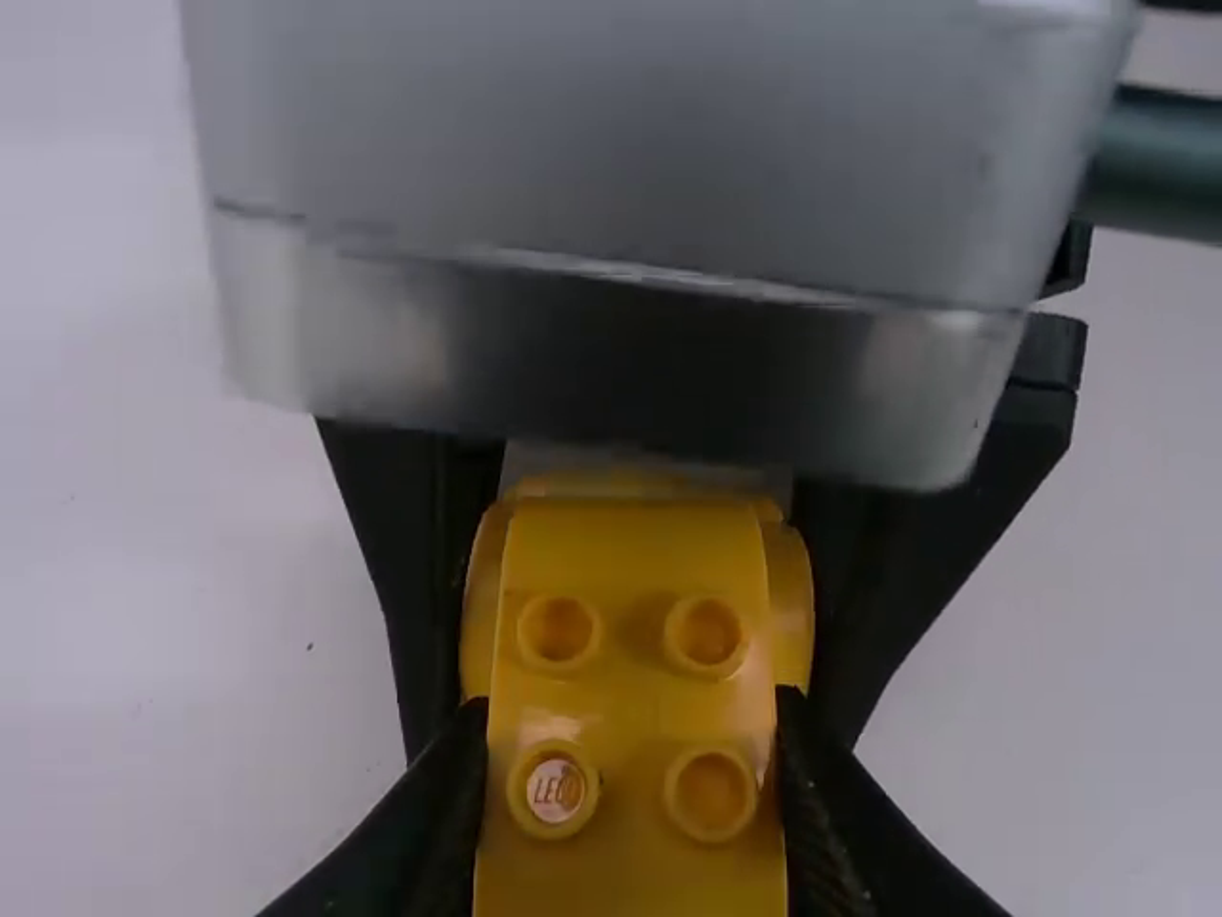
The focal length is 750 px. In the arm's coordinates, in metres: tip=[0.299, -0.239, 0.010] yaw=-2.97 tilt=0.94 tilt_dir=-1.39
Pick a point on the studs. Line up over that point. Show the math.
Studs: pixel (705, 637)
Going straight down, the gripper lands at: (631, 736)
Gap right in the picture ≈ 0.009 m
Gap up in the picture ≈ 0.009 m
Picture right, in the arm's axes = (cos(yaw), sin(yaw)) = (cos(-2.97), sin(-2.97)) = (-0.985, -0.171)
Picture up, in the arm's axes = (-sin(yaw), cos(yaw)) = (0.171, -0.985)
Move = gap right * picture right + gap up * picture up = 0.009 * (-0.985, -0.171) + 0.009 * (0.171, -0.985) = (-0.007, -0.010) m
Target = tip + move = (0.299, -0.239) + (-0.007, -0.010) = (0.292, -0.249) m
Length of the move = sqrt((-0.007)^2 + (-0.010)^2) = 0.012 m
Lined up already (within 0.02 m)? 0.012 < 0.02, so yes
